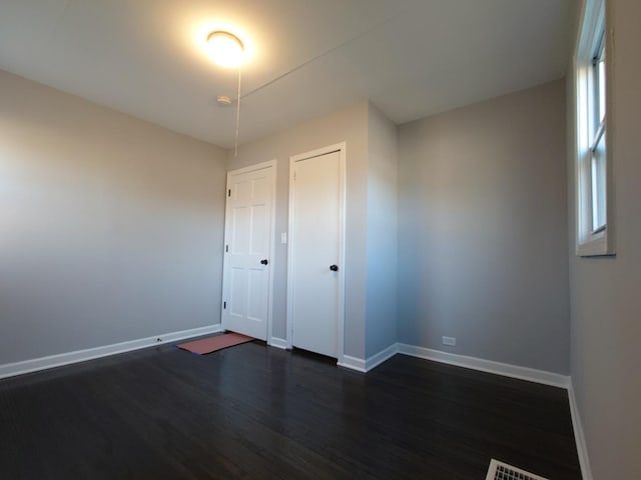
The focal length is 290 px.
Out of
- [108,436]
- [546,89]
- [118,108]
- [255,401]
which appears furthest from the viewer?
[118,108]

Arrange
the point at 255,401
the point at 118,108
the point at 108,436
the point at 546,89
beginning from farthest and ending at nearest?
the point at 118,108 > the point at 546,89 > the point at 255,401 > the point at 108,436

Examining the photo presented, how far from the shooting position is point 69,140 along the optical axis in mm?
2854

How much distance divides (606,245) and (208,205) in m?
4.00

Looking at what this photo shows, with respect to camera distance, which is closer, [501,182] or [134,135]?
[501,182]

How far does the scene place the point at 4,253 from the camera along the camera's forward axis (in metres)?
2.48

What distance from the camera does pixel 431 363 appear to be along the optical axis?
115 inches

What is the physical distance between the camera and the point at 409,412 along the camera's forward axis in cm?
201

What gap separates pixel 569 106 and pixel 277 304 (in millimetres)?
3298

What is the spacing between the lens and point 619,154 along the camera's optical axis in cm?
87

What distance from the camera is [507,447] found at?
164 centimetres

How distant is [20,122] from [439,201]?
160 inches

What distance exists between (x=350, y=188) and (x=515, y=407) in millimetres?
2226

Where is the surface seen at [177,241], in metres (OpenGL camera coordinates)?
(-1.84, -0.02, -3.68)

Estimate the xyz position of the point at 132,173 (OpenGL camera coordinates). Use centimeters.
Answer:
(-216, 77, -329)

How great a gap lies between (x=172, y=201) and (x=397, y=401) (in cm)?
334

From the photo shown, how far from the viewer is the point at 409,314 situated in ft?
10.4

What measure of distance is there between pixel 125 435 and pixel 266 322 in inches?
75.5

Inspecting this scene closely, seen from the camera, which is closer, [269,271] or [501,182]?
[501,182]

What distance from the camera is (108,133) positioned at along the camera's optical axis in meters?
3.11

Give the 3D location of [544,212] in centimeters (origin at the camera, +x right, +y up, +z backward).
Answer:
(196, 24, -251)

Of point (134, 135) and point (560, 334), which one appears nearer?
point (560, 334)

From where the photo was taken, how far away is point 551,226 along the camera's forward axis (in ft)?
8.11
